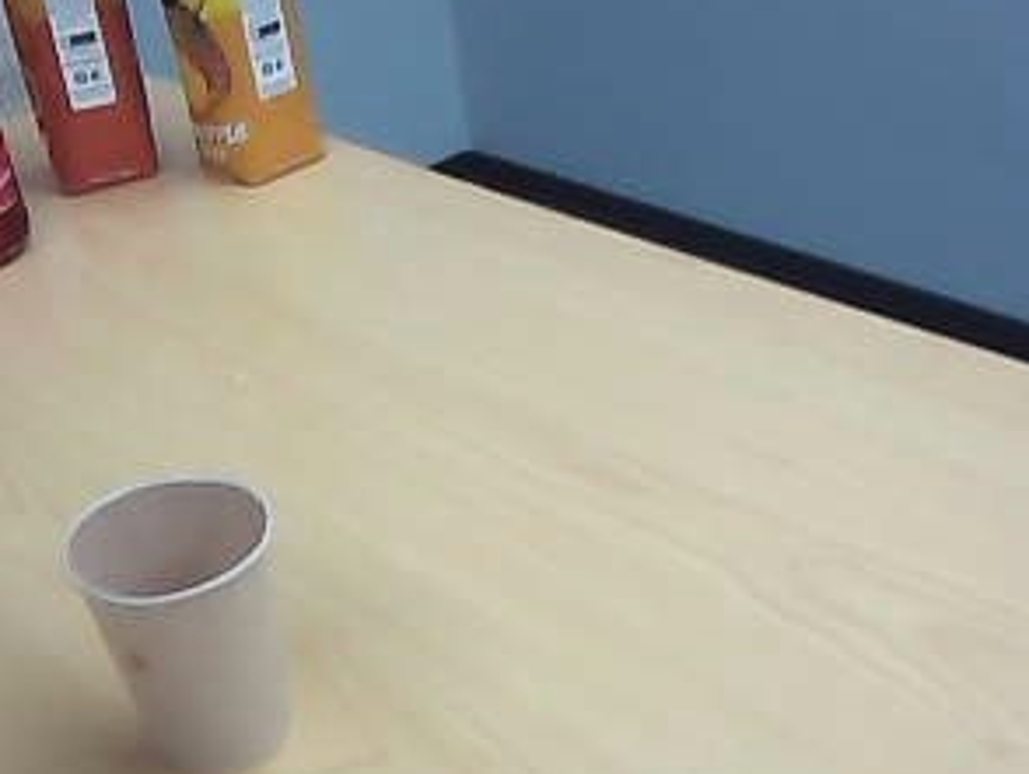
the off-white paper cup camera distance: 586 mm
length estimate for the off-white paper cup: 106 mm
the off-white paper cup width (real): 60 mm
